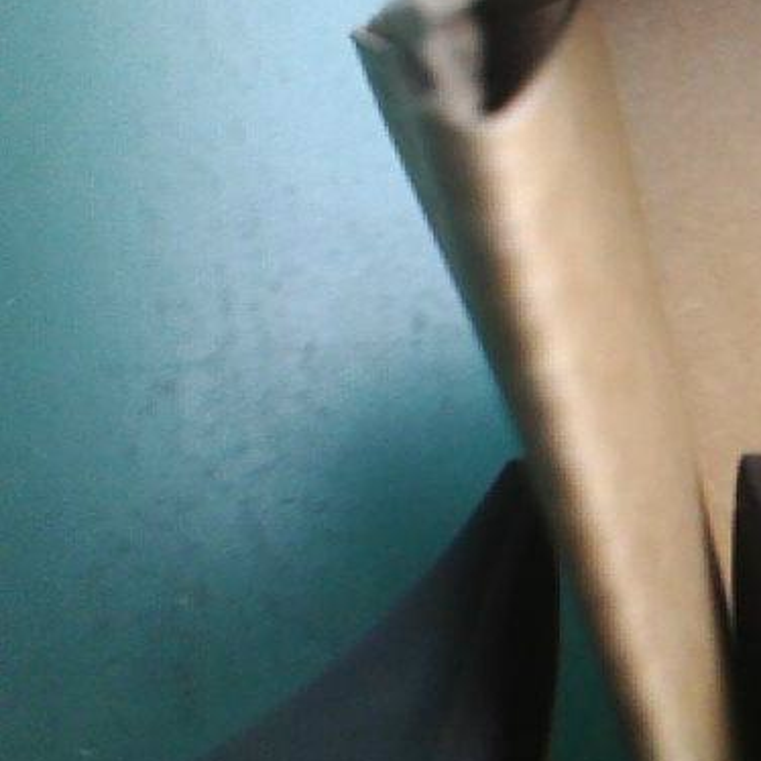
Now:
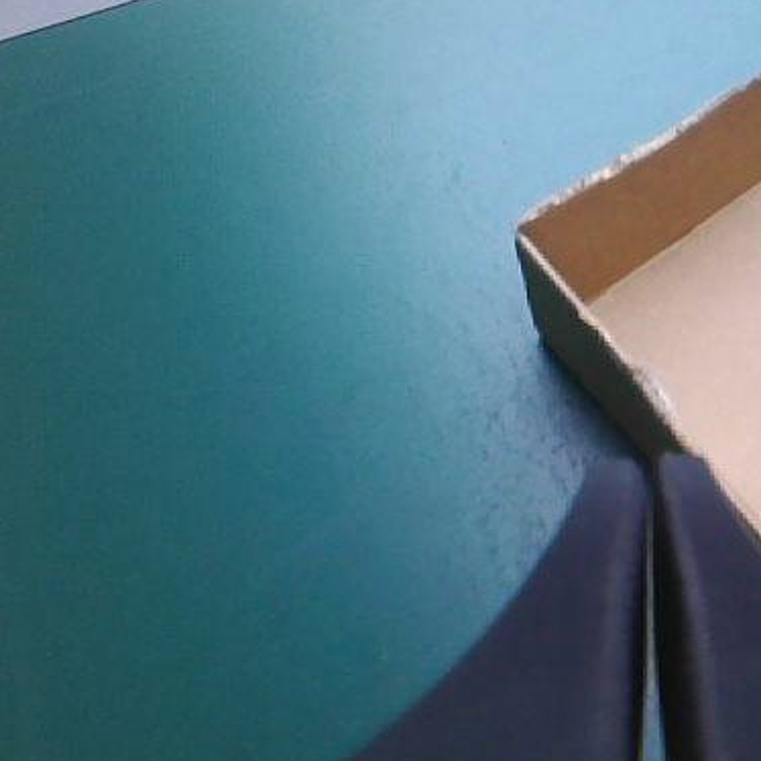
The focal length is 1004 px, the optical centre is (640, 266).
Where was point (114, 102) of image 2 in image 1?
out of view
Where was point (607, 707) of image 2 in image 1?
on the gripper
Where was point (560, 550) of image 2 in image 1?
on the gripper
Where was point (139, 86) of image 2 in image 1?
out of view
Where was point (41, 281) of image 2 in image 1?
out of view
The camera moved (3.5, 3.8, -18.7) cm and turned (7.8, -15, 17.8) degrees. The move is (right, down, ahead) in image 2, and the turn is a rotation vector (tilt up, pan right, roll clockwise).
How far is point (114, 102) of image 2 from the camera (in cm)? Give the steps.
Match in image 1: out of view, so can't triangulate
Depth ≈ 54.6 cm
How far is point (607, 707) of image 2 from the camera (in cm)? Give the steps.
Match in image 1: it moves with the camera, so can't triangulate
Depth ≈ 6.9 cm
